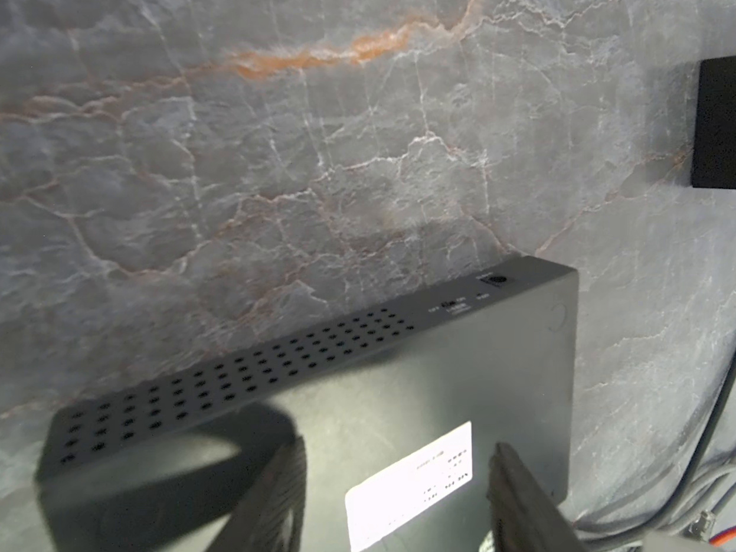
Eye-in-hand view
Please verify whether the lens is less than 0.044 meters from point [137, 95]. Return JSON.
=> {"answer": false}
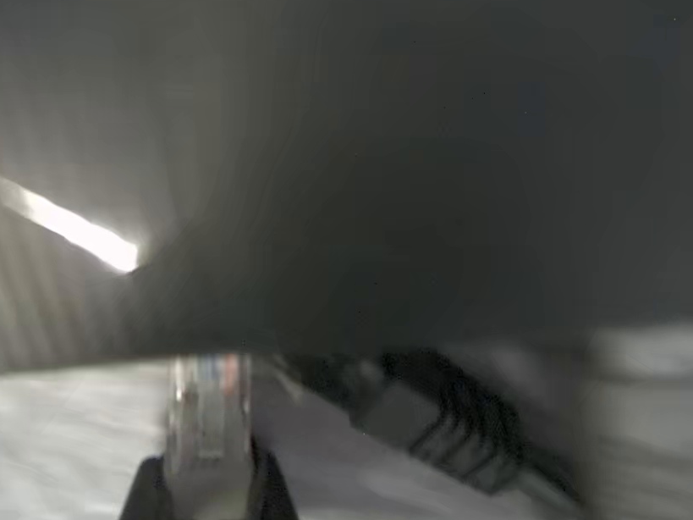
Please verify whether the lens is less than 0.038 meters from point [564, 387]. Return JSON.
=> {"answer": false}
